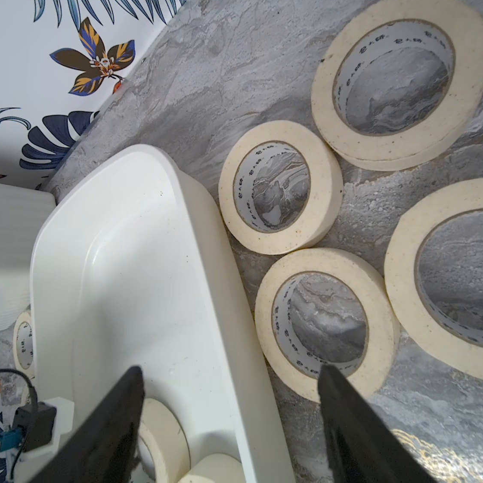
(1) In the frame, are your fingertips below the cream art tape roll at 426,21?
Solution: Yes.
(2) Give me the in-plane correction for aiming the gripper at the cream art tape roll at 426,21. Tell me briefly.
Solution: 5.3 inches right and 4.5 inches up in the gripper's frame.
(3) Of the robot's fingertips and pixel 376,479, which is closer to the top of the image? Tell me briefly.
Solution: The robot's fingertips are nearer the top of the image than pixel 376,479.
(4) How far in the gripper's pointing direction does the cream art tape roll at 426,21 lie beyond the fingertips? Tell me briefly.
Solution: 7.0 inches forward.
